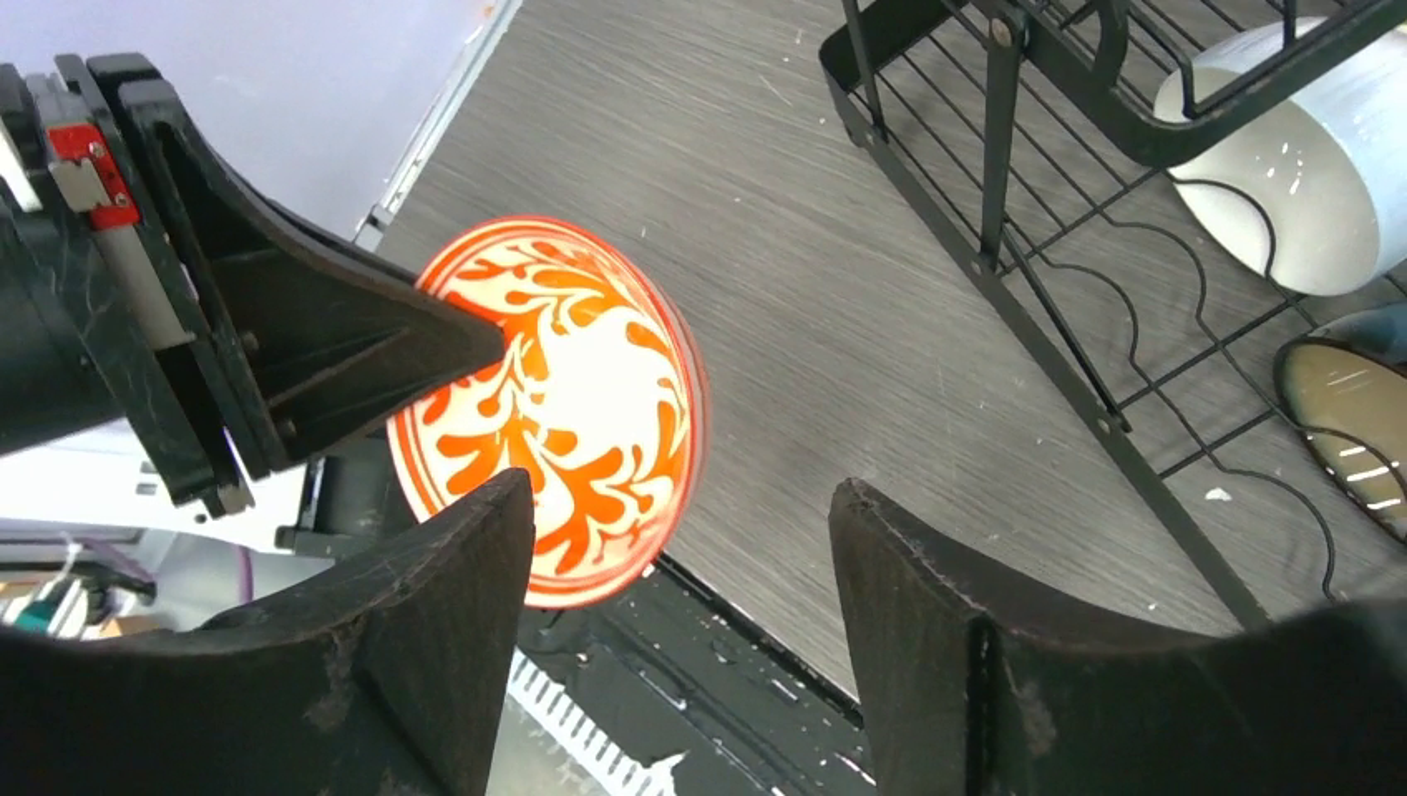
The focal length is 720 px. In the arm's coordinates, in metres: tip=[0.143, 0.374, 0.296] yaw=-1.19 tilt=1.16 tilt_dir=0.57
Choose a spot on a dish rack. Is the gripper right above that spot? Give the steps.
Dish rack: at (994, 92)
Going straight down, the gripper lands at: (886, 553)
Gap right in the picture ~ 0.072 m
Gap up in the picture ~ 0.122 m
Picture right, in the arm's axes = (cos(yaw), sin(yaw)) = (cos(-1.19), sin(-1.19)) = (0.372, -0.928)
Picture up, in the arm's axes = (-sin(yaw), cos(yaw)) = (0.928, 0.372)
Move = gap right * picture right + gap up * picture up = 0.072 * (0.372, -0.928) + 0.122 * (0.928, 0.372) = (0.140, -0.021) m
New position = tip + move = (0.143, 0.374) + (0.140, -0.021) = (0.283, 0.353) m
Distance to move = sqrt(0.140**2 + (-0.021)**2) = 0.142 m
Lined up (within 0.02 m)? 0.142 >= 0.02, so no
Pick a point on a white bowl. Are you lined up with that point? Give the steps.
White bowl: at (1341, 214)
Going straight down, the gripper lands at: (886, 553)
Gap right in the picture ~ 0.199 m
Gap up in the picture ~ 0.125 m
Picture right, in the arm's axes = (cos(yaw), sin(yaw)) = (cos(-1.19), sin(-1.19)) = (0.372, -0.928)
Picture up, in the arm's axes = (-sin(yaw), cos(yaw)) = (0.928, 0.372)
Move = gap right * picture right + gap up * picture up = 0.199 * (0.372, -0.928) + 0.125 * (0.928, 0.372) = (0.190, -0.138) m
New position = tip + move = (0.143, 0.374) + (0.190, -0.138) = (0.333, 0.236) m
Distance to move = sqrt(0.190**2 + (-0.138)**2) = 0.235 m
Lined up (within 0.02 m)? 0.235 >= 0.02, so no
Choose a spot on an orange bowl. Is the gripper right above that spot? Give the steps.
Orange bowl: at (583, 413)
Going straight down, the gripper lands at: (886, 553)
Gap right in the picture ~ -0.071 m
Gap up in the picture ~ 0.040 m
Picture right, in the arm's axes = (cos(yaw), sin(yaw)) = (cos(-1.19), sin(-1.19)) = (0.372, -0.928)
Picture up, in the arm's axes = (-sin(yaw), cos(yaw)) = (0.928, 0.372)
Move = gap right * picture right + gap up * picture up = -0.071 * (0.372, -0.928) + 0.040 * (0.928, 0.372) = (0.011, 0.081) m
New position = tip + move = (0.143, 0.374) + (0.011, 0.081) = (0.154, 0.455) m
Distance to move = sqrt(0.011**2 + 0.081**2) = 0.082 m
Lined up (within 0.02 m)? 0.082 >= 0.02, so no
